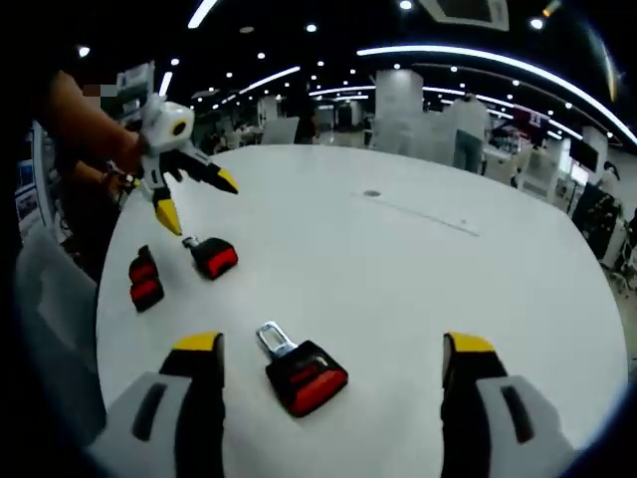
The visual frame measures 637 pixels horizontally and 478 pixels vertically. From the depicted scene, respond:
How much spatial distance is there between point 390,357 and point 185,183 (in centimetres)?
95.6

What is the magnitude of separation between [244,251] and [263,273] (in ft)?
0.218

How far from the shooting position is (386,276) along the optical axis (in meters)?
0.247

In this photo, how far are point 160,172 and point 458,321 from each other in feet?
1.335

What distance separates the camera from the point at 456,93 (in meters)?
3.775

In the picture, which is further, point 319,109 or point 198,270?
point 319,109

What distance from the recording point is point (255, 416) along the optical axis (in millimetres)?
114

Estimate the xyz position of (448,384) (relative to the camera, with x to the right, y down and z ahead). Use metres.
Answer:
(0.054, 0.062, 0.065)

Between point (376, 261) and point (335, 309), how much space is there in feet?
0.314

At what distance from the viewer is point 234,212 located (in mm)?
423

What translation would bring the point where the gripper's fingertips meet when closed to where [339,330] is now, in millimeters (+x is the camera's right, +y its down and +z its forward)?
(9, 20, 62)

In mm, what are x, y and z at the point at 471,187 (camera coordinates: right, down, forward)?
(488, -189, 563)

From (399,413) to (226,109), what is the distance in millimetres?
7090

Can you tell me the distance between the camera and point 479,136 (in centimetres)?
173.9

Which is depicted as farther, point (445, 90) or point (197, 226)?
point (445, 90)

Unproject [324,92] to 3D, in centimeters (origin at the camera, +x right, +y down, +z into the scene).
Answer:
(-2.6, -449.6, 503.8)

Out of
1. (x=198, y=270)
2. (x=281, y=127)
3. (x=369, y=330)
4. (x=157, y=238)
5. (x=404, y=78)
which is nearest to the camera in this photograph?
(x=369, y=330)

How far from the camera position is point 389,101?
4.086 meters

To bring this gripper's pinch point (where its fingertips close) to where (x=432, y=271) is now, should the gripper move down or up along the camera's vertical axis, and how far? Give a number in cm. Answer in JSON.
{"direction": "up", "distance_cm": 2.6}

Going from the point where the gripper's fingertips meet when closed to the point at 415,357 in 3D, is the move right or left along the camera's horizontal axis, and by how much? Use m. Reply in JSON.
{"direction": "right", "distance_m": 0.076}

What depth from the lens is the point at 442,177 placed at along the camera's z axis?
0.636 metres

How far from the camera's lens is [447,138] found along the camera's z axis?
84.3cm

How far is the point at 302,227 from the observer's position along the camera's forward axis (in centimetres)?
35.4

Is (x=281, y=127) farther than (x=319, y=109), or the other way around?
(x=319, y=109)

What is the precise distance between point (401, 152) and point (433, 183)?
0.545 meters

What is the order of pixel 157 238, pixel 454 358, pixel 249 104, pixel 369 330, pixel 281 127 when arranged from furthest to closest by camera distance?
1. pixel 249 104
2. pixel 281 127
3. pixel 157 238
4. pixel 369 330
5. pixel 454 358

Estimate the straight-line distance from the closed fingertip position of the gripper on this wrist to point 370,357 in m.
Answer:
0.062
